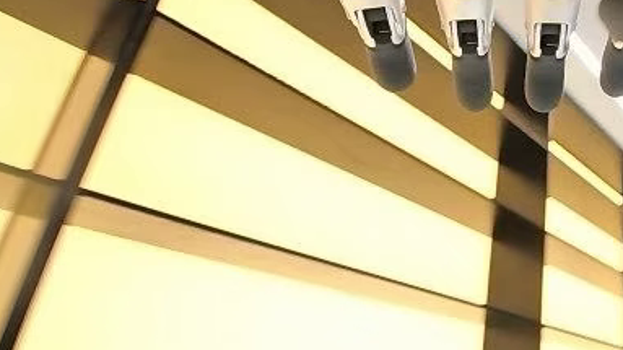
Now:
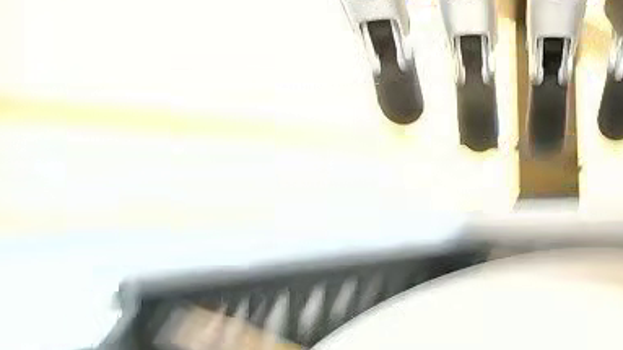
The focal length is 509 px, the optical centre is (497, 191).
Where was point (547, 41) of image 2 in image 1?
moved
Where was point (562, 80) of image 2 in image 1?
moved
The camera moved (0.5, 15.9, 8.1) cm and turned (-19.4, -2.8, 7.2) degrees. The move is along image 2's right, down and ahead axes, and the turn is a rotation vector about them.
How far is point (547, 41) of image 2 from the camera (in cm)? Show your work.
In image 1: it moved, so can't triangulate
Depth by eye ≈ 14.8 cm
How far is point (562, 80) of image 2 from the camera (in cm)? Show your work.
In image 1: it moved, so can't triangulate
Depth by eye ≈ 15.5 cm
